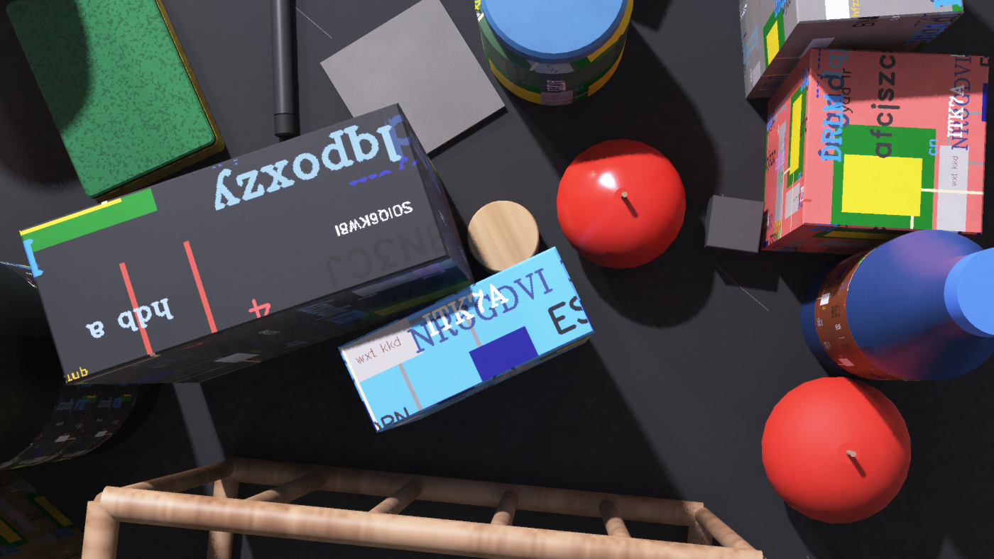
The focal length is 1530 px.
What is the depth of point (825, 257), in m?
0.746
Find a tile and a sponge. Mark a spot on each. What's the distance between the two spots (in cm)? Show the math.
Tile: pixel (416, 75), depth ≈ 75.5 cm
Sponge: pixel (116, 90), depth ≈ 73.8 cm
Gap in the image plane ≈ 14.4 cm
Depth gap = 75.5 − 73.8 = 1.7 cm
Distance = √(gap in the image plane² + depth gap²) = √(14.4² + 1.7²) = 14.5 cm
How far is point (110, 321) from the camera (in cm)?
54.8
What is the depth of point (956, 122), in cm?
62.3
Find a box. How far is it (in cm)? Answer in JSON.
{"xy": [249, 257], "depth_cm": 54.7}
